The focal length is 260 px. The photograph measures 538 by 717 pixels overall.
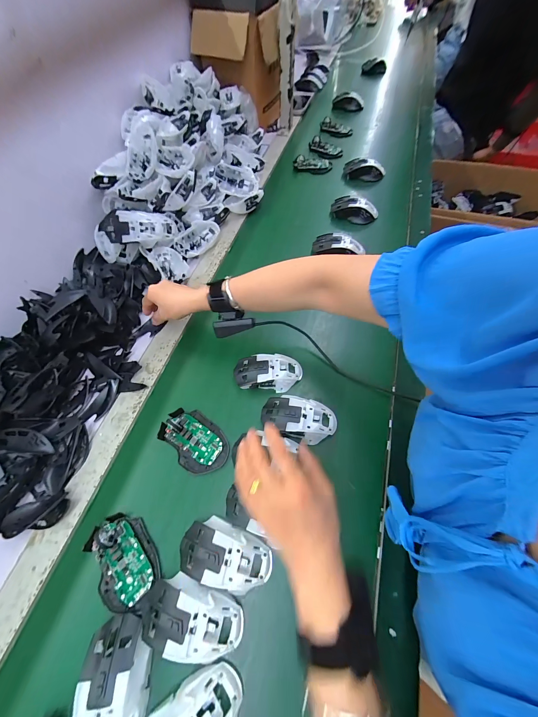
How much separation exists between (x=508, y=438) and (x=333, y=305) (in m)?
0.23

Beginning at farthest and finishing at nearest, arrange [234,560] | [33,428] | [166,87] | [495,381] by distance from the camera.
[166,87] > [33,428] > [234,560] > [495,381]

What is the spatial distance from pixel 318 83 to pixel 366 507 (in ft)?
4.98

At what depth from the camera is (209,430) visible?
413 millimetres

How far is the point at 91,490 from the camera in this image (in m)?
0.39

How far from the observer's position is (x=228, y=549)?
0.32 metres

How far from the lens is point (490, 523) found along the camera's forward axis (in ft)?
0.62

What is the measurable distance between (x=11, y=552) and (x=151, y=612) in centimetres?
22.1

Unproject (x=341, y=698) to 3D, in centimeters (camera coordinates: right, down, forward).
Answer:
(5.4, 25.2, 19.1)

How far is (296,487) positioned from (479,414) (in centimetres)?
17.0

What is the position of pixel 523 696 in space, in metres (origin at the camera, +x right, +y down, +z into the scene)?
(0.149, 0.198, 0.152)

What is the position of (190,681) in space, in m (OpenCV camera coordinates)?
(-0.085, 0.349, 0.278)

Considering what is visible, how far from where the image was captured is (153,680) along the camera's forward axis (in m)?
0.30

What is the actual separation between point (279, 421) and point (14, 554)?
40.3 centimetres

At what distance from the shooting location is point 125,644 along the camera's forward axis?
289 mm

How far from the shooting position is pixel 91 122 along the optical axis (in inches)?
25.29

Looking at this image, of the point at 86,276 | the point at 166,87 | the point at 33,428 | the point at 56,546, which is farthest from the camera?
the point at 166,87

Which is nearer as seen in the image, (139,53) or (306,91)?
(139,53)

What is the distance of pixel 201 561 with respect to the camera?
0.31 meters

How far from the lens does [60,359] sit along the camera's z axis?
454 millimetres

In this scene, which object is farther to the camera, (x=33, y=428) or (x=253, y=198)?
(x=253, y=198)

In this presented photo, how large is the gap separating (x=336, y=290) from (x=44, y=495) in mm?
508

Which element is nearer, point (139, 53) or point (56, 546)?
point (56, 546)
